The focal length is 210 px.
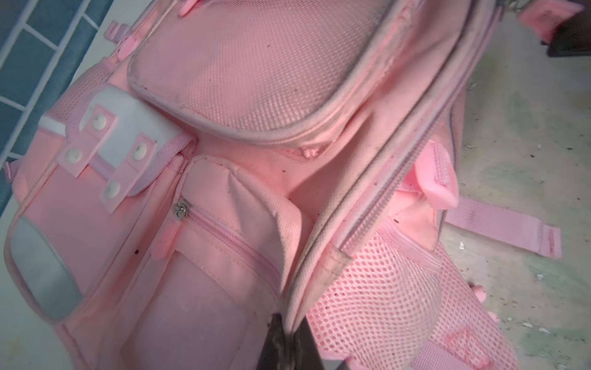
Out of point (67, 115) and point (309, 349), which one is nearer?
point (309, 349)

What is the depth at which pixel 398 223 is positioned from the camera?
116mm

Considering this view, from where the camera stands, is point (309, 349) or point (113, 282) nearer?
point (309, 349)

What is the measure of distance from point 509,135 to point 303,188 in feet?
0.742

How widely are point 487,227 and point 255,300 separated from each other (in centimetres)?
21.0

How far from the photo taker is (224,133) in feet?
0.363

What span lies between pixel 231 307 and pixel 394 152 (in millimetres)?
118

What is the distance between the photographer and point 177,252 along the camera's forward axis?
14.7 centimetres

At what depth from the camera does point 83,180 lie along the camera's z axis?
186 mm

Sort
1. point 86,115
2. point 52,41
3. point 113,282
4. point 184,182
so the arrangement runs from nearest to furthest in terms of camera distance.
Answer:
point 184,182
point 113,282
point 86,115
point 52,41

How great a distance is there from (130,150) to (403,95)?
7.85 inches

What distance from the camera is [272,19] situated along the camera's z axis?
118 mm

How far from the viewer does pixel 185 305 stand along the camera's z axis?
0.135 metres

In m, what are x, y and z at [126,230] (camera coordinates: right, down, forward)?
(-0.131, 0.025, 0.166)

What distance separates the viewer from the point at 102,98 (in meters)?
0.187

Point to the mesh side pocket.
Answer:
(383,305)

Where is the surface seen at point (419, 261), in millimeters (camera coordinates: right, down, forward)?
(78, 36, 123)

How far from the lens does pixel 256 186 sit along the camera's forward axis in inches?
4.21
